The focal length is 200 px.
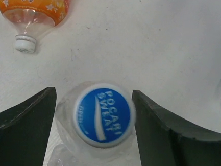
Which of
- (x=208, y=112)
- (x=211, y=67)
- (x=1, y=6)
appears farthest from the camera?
(x=211, y=67)

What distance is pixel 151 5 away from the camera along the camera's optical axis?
1.187 feet

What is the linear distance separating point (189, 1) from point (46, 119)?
350mm

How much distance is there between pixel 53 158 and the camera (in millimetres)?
279

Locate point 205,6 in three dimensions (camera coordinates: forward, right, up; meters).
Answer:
(0.368, 0.176, 0.141)

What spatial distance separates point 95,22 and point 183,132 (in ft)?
0.99

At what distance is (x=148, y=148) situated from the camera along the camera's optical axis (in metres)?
0.11

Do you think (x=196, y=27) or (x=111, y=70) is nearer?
(x=111, y=70)

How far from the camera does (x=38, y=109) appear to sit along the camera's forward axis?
11.4 cm

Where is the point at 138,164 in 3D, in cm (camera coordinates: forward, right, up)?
(28.5, 3.8, -11.2)

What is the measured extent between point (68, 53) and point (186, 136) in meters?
0.28

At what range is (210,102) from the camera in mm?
318

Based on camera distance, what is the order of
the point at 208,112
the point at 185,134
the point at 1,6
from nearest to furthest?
the point at 185,134 < the point at 1,6 < the point at 208,112

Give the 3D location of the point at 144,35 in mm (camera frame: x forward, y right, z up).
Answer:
(343, 57, 82)

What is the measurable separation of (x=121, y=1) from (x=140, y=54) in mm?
109

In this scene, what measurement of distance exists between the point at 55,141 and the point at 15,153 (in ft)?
0.70

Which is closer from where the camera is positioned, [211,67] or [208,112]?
[208,112]

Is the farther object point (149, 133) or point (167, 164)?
point (149, 133)

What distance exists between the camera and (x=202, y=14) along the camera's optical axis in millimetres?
363

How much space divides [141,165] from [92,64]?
163mm

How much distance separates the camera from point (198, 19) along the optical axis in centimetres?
35.9

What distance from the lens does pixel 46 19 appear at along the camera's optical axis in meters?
0.31

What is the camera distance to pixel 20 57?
0.32m
